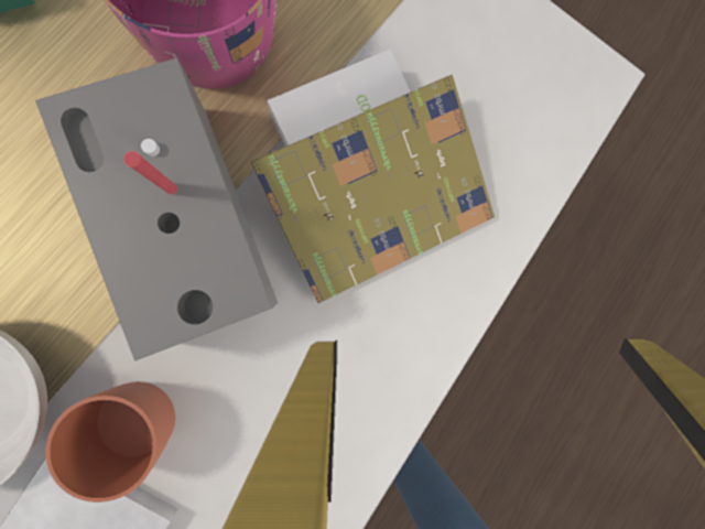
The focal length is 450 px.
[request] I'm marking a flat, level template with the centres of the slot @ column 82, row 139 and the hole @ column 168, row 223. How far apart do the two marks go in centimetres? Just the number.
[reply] 6.4
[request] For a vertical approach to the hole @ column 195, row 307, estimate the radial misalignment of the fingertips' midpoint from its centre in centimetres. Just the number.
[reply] 10.2
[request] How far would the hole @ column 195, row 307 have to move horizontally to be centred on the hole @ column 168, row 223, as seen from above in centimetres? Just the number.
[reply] 4.9
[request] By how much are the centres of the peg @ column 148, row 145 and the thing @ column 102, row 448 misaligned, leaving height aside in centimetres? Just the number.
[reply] 17.2
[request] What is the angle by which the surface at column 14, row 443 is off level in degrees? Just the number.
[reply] 38
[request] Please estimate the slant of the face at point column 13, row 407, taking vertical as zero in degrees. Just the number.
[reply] 90
